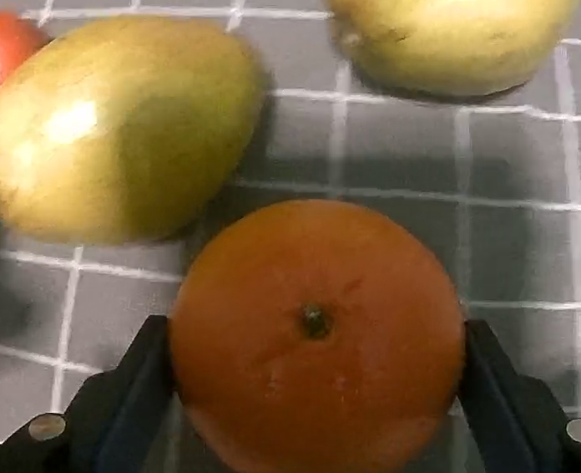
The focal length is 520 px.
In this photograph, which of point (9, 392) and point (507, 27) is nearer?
point (507, 27)

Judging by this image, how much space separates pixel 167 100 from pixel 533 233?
11.4 centimetres

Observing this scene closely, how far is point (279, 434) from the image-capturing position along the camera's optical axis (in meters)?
0.090

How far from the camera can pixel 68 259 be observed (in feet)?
0.517

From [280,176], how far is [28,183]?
79 mm

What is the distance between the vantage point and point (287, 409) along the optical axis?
0.088 metres

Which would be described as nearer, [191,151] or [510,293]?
[191,151]

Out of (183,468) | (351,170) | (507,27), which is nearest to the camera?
(507,27)

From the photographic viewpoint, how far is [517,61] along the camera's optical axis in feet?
0.408

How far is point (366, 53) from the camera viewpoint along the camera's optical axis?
137 millimetres

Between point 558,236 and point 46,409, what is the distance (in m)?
0.171

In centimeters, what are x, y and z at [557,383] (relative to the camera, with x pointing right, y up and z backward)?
(7.9, -4.5, -13.5)

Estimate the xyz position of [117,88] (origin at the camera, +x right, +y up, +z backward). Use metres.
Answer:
(-0.039, 0.032, -0.107)

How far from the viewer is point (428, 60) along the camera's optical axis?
0.125 m

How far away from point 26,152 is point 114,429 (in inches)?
2.60

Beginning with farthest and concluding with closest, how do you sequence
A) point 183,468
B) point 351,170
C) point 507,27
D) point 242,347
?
point 351,170 > point 183,468 > point 507,27 > point 242,347

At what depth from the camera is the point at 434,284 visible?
0.329 ft

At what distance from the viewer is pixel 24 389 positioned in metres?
0.147

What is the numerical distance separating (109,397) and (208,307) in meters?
0.026

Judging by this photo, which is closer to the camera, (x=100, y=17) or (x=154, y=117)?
(x=154, y=117)

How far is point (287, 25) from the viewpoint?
172 mm

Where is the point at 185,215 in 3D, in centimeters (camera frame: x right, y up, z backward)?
(-2.7, 0.5, -12.9)

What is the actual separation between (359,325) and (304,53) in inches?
4.38
